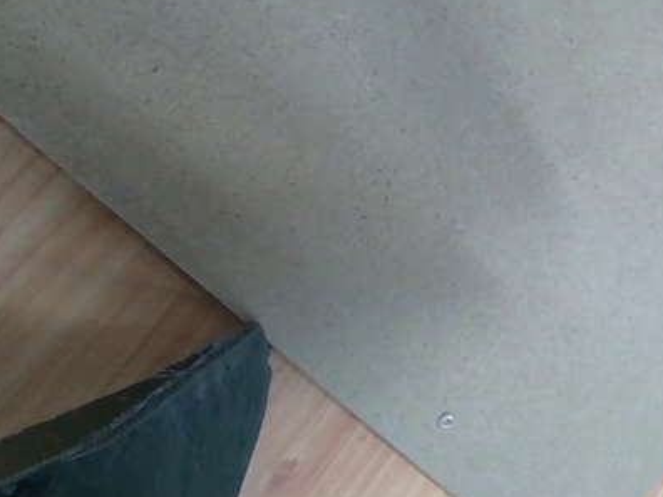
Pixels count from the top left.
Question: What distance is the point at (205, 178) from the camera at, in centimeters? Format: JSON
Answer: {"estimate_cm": 14.1}

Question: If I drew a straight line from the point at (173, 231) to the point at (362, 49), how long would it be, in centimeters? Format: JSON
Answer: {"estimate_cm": 5.2}

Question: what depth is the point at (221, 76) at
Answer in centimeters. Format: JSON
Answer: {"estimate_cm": 13.7}

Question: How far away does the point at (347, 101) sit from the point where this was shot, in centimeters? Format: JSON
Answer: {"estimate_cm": 15.0}

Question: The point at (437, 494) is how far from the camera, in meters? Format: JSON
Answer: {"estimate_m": 0.197}

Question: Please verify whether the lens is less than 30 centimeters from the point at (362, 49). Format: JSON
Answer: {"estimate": true}

